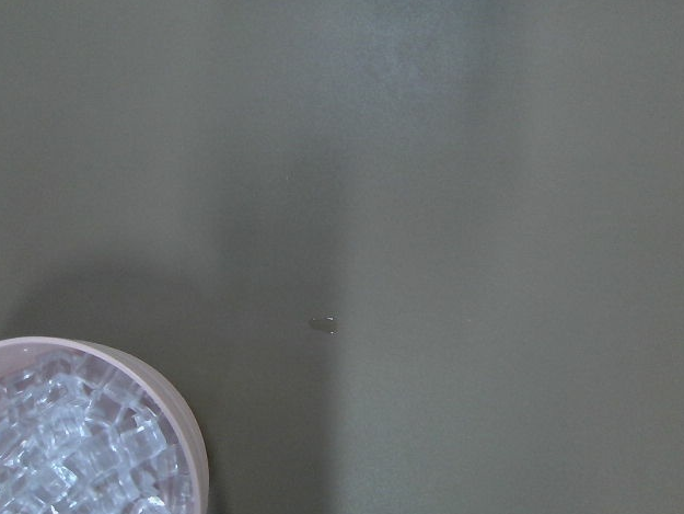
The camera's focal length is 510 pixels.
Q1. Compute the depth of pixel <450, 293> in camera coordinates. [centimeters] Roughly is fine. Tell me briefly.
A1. That's 38 cm.

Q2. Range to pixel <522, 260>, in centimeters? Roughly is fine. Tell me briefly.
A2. Somewhere near 38 cm.

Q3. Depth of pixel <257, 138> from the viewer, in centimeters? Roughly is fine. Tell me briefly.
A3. Around 40 cm.

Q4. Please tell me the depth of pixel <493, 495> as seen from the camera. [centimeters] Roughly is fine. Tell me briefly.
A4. It's 38 cm away.

